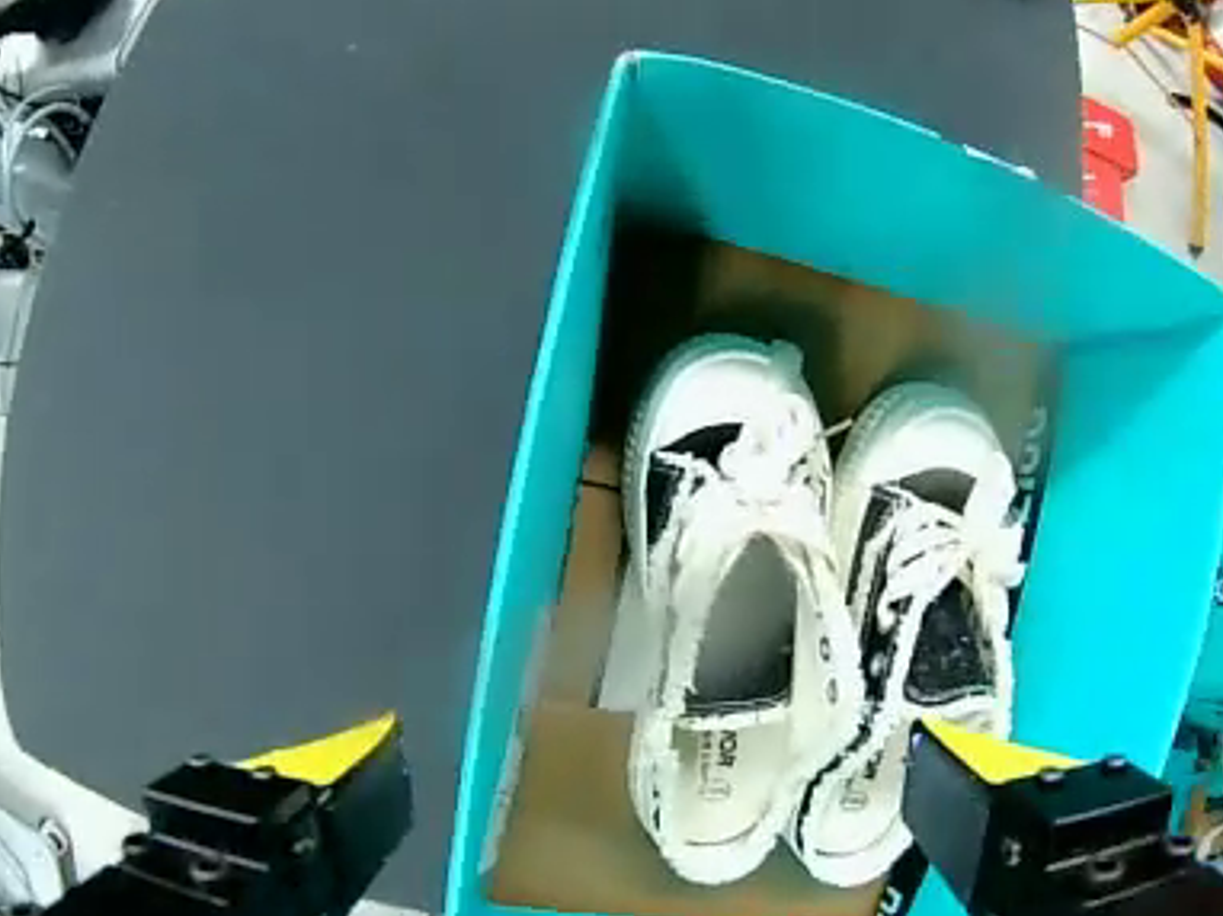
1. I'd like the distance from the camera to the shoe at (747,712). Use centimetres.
27.0cm.
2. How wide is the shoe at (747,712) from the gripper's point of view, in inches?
3.1in.
